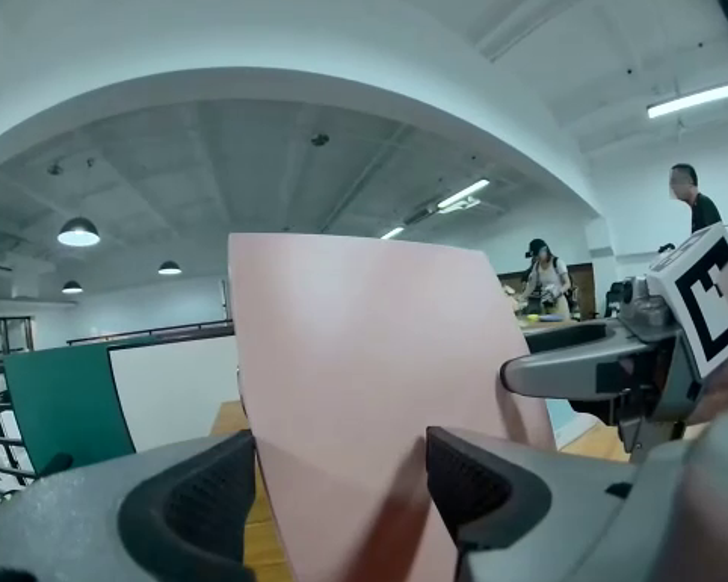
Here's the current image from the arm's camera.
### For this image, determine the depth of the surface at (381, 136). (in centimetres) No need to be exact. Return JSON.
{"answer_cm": 323}

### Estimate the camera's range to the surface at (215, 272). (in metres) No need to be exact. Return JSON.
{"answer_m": 5.10}

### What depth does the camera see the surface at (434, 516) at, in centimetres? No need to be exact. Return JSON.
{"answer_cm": 7}

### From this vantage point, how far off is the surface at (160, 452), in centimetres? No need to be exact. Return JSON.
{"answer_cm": 4}

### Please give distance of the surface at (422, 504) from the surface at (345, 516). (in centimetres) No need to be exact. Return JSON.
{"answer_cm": 4}

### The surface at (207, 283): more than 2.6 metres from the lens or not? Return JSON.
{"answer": true}

